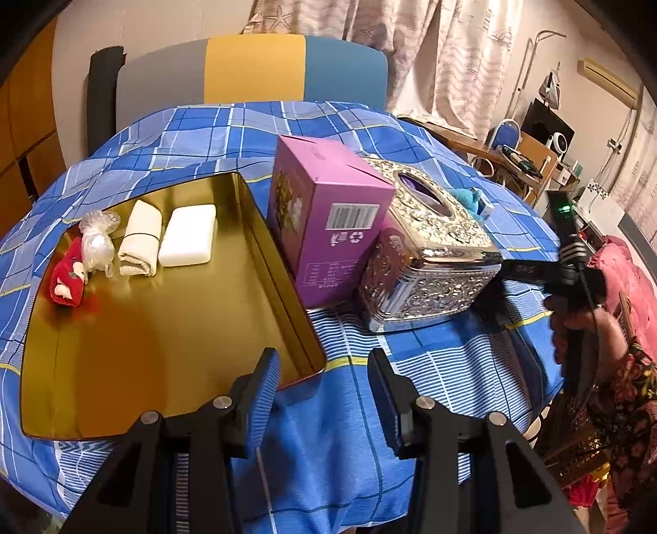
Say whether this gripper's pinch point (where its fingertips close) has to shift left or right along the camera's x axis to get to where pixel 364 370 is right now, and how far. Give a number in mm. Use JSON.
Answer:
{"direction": "right", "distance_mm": 34}

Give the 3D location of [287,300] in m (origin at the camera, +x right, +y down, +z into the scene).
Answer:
(-0.029, 0.011, 0.209)

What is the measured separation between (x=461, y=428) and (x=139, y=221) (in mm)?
335

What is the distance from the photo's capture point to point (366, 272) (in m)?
0.207

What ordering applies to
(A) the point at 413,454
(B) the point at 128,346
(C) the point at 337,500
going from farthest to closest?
(B) the point at 128,346 > (C) the point at 337,500 > (A) the point at 413,454

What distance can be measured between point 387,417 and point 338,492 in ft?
0.381

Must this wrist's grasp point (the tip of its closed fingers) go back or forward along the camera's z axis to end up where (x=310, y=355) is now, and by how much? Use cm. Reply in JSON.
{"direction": "forward", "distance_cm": 5.0}

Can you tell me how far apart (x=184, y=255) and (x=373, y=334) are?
0.206m

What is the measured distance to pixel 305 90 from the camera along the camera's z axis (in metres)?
0.760

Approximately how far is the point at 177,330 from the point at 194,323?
18 mm

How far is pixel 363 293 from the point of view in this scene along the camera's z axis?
0.710 feet

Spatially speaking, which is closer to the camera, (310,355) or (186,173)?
(310,355)

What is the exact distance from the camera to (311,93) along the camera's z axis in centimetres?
77.8

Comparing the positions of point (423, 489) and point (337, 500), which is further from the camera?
point (337, 500)

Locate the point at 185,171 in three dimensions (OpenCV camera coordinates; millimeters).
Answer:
(-259, -217, 389)

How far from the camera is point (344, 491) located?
5.32 inches

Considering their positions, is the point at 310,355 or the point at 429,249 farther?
the point at 310,355

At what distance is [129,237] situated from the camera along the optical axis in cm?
21.4

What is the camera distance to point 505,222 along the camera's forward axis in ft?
1.512

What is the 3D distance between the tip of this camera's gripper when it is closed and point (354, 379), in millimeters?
72

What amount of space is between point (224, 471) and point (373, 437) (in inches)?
5.56

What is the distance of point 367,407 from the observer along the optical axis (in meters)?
0.174

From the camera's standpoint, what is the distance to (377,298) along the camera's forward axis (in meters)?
0.199

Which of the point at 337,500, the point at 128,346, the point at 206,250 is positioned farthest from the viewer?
the point at 206,250

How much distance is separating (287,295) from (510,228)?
21.34 inches

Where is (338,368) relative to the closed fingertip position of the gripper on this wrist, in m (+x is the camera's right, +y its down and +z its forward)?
(0.013, 0.029, 0.062)

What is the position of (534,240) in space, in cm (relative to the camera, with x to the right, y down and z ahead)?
(50.6, -11.2, 44.0)
